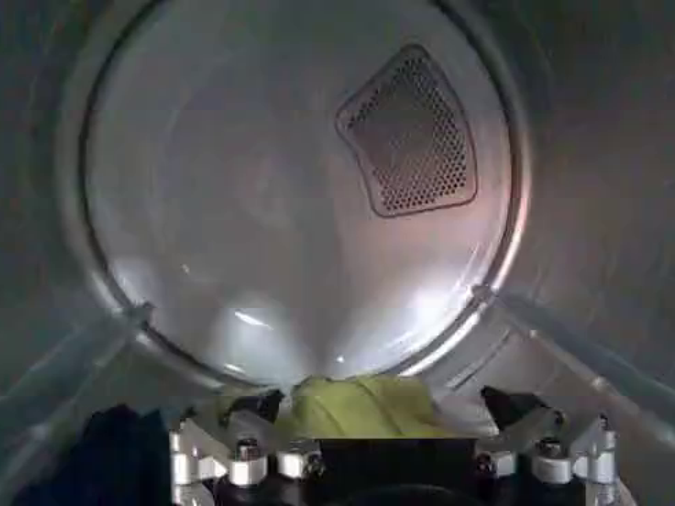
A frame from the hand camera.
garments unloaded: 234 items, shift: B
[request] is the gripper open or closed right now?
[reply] The gripper is open, with its two fingers spread apart.
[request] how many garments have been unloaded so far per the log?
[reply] 234 items have been unloaded so far.
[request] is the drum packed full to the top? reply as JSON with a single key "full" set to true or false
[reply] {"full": false}
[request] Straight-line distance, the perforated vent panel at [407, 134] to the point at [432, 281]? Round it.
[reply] 22 cm
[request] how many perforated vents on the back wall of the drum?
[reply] Just one
